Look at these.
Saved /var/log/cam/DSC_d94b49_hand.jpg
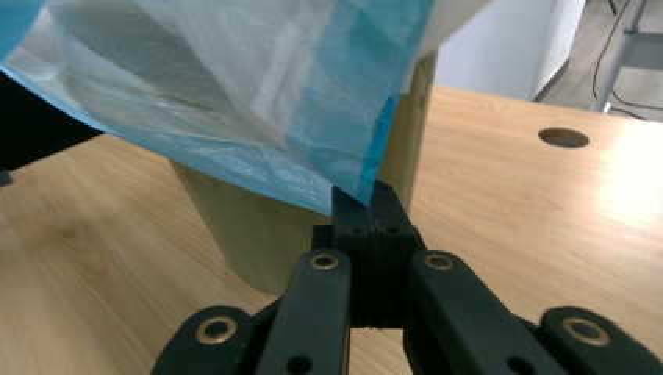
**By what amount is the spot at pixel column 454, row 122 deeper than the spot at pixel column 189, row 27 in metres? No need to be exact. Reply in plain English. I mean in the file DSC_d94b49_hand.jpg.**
0.34m behind.

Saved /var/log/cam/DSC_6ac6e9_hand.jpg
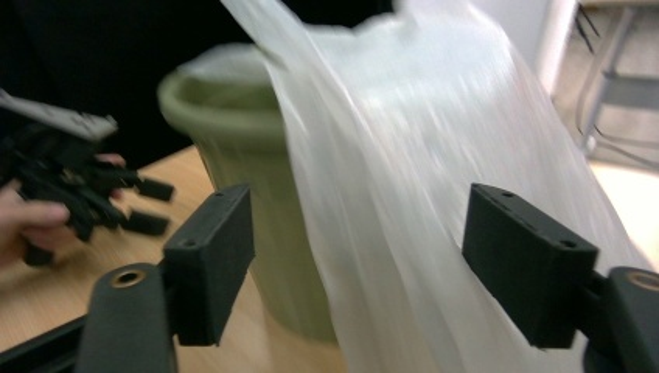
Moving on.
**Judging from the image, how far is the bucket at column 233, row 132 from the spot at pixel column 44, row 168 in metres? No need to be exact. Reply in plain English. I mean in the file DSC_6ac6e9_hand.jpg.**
My estimate is 0.27m.

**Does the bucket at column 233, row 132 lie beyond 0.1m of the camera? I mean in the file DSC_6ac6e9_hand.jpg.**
Yep

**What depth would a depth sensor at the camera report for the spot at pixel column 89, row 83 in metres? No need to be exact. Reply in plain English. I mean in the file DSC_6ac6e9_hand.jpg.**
I'd estimate 0.76m.

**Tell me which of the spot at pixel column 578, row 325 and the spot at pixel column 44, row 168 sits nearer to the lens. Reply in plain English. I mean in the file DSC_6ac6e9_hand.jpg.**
The nearer one is the spot at pixel column 578, row 325.

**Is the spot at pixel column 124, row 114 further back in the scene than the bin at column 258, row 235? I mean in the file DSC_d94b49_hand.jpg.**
Nope

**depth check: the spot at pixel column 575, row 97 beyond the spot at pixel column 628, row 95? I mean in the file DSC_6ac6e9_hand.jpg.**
Yep

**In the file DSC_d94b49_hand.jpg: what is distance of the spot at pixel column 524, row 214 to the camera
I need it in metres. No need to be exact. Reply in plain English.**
It's 0.29m away.

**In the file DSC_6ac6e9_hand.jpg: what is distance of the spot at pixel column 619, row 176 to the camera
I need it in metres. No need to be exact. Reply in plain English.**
The depth is 0.43m.

